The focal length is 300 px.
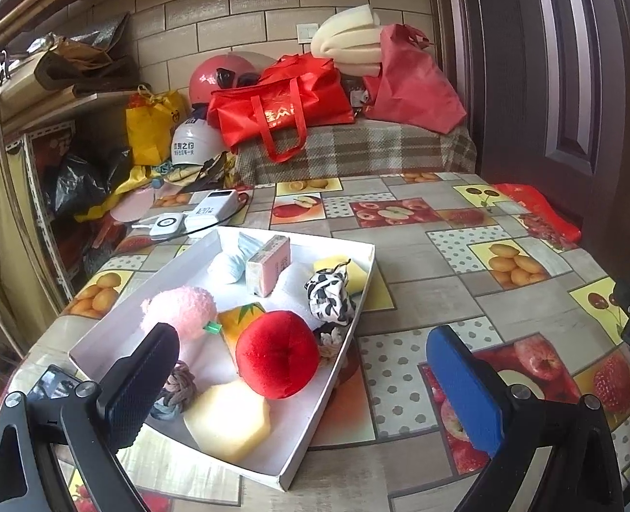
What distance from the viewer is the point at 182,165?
35.35 inches

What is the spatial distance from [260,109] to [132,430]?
82.8 centimetres

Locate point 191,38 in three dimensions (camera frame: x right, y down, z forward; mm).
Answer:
(-477, -855, 874)

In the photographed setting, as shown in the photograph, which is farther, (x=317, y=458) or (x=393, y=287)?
(x=393, y=287)

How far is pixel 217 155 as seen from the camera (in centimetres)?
91.7

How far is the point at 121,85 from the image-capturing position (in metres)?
0.762

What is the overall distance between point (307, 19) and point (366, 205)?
855 mm

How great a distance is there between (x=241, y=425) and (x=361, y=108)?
0.974m

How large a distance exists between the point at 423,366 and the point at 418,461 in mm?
98

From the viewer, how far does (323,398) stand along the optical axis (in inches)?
7.83

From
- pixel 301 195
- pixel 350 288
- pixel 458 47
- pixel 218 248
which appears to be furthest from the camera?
pixel 458 47

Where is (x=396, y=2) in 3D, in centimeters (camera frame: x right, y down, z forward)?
(34.3, -100.7, 84.1)

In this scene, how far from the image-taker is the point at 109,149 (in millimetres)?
968

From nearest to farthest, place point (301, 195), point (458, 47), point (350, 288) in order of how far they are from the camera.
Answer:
point (350, 288) < point (301, 195) < point (458, 47)

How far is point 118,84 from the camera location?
0.742m

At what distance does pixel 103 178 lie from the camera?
0.840 metres

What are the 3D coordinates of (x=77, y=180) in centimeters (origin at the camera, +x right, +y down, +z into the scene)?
(-81.5, -25.4, 76.6)

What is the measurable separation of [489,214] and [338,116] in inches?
20.21

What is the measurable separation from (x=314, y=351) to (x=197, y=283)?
234 mm

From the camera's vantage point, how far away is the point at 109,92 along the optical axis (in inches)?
25.87

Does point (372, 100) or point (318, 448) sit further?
point (372, 100)

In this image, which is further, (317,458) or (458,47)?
(458,47)

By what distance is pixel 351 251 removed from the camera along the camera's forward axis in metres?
0.386
